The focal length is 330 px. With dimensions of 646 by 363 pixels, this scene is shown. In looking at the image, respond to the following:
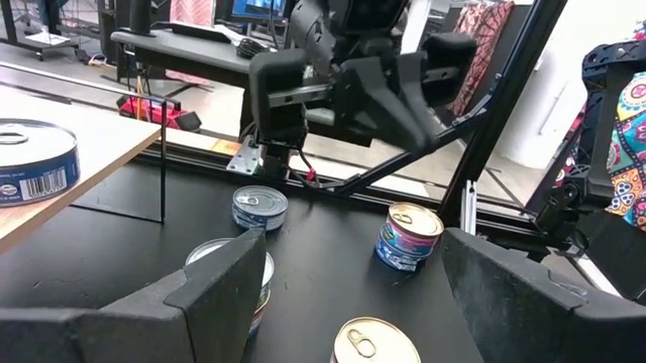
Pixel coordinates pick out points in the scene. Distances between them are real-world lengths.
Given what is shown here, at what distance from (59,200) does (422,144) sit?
0.267 m

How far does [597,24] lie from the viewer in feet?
10.107

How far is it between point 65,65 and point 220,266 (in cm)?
427.0

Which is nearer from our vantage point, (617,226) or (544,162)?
(617,226)

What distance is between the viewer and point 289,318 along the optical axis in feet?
1.233

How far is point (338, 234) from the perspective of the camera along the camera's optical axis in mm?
541

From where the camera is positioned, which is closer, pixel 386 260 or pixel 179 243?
pixel 179 243

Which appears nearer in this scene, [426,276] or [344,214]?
[426,276]

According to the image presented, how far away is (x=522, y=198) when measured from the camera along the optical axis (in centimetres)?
310.2

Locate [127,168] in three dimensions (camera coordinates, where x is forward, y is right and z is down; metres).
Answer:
(0.561, -0.343, -0.027)

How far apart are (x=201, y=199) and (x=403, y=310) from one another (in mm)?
354

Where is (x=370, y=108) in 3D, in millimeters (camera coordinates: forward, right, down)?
(228, 31, -53)

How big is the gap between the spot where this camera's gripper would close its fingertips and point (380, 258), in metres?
0.419

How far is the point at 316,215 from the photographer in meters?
0.573

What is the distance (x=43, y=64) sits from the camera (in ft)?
10.182

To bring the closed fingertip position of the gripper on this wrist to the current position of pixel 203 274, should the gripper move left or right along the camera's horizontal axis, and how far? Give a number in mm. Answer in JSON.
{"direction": "left", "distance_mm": 37}

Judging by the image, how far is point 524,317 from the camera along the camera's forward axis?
69mm

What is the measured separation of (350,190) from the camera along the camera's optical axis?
62.4 centimetres

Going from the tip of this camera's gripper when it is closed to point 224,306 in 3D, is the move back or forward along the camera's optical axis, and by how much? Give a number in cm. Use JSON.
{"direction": "back", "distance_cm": 3.7}

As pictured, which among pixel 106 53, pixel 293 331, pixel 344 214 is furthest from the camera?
pixel 106 53

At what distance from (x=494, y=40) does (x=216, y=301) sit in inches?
172.87

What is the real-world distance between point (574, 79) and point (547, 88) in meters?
0.239

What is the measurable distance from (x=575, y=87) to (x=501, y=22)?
1.043 metres

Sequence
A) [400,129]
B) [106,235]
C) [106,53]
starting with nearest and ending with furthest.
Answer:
1. [400,129]
2. [106,235]
3. [106,53]

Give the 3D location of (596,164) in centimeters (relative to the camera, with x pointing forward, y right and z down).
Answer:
(61.8, 51.6, -3.7)

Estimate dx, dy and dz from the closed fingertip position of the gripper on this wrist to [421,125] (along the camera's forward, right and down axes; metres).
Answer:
(0.098, 0.051, -0.057)

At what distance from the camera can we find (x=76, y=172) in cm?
26.1
